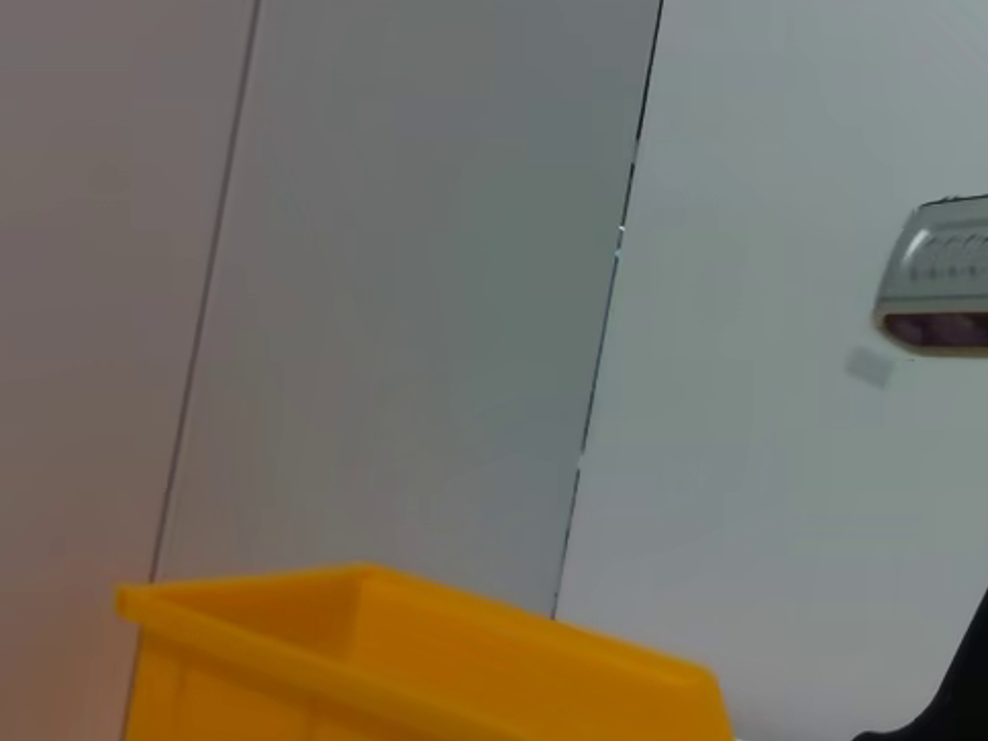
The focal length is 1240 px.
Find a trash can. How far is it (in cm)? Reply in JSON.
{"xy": [411, 695], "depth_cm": 40.0}
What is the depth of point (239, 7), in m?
0.540
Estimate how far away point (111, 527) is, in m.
0.518
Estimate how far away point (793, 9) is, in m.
0.882
